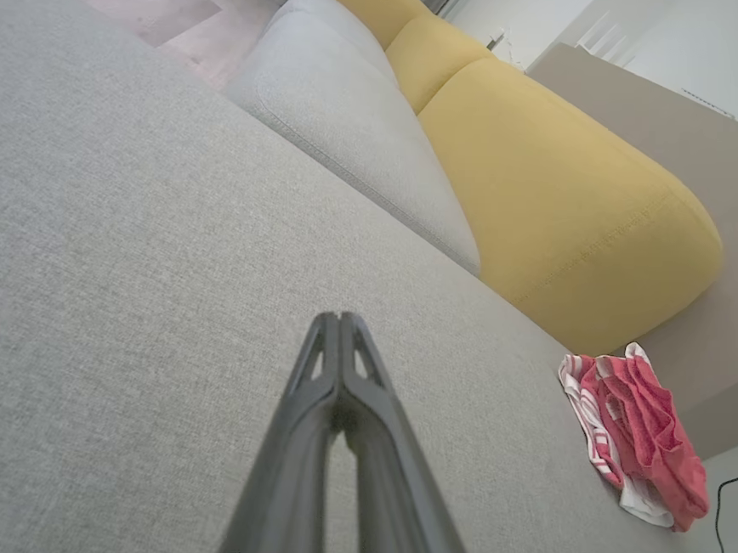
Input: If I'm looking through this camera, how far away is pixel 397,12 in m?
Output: 2.49
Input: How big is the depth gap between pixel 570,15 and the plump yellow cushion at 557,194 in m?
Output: 0.90
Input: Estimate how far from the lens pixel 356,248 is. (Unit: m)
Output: 0.37
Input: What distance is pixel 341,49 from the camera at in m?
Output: 1.22
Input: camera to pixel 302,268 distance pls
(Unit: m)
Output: 0.29
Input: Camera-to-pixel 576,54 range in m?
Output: 1.64
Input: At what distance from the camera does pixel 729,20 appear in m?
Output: 1.47
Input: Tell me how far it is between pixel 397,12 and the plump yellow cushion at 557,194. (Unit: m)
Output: 2.16
